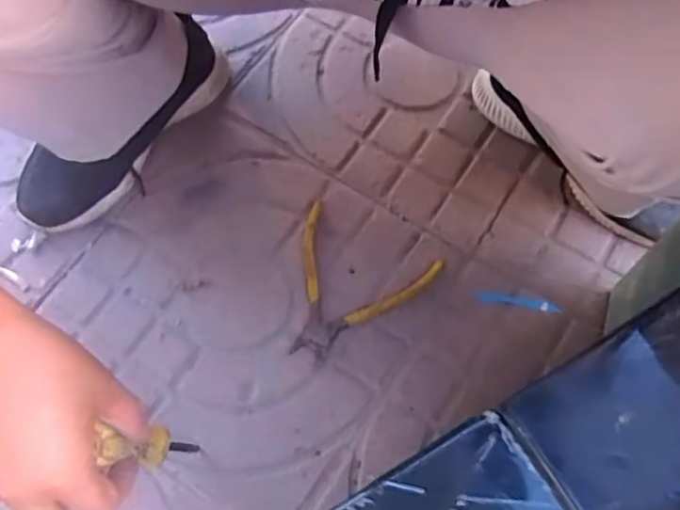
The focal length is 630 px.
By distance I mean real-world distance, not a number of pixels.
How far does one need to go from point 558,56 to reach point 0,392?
0.293 metres

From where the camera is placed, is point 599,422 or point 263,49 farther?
point 263,49

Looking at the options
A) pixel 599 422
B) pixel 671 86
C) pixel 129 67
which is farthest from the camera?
pixel 129 67

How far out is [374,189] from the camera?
0.599 m

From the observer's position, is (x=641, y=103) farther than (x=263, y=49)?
No

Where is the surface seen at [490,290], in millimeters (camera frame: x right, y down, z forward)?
(132, 31, 551)

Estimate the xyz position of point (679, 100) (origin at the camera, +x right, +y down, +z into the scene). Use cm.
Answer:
(11.8, -5.4, 21.8)

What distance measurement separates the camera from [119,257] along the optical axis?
0.580 m

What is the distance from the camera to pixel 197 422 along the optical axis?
0.517 meters

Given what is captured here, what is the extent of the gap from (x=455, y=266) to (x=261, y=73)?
289 mm

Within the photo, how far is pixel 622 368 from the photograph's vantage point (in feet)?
1.088

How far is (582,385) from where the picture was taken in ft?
1.105

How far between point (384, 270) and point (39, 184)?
0.326m

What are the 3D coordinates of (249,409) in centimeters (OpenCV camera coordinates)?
(-7.5, 12.9, 52.1)

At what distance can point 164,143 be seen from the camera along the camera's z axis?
2.042ft

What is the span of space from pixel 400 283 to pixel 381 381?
0.292 ft

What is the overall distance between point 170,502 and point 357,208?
0.298 m

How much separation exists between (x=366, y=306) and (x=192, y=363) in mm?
157

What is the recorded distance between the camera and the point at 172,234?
584mm

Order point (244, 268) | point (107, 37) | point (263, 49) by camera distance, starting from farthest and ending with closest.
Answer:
point (263, 49) → point (244, 268) → point (107, 37)

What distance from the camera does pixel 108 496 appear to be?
336 millimetres

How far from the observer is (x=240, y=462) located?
1.664 feet

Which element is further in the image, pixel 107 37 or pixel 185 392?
pixel 185 392
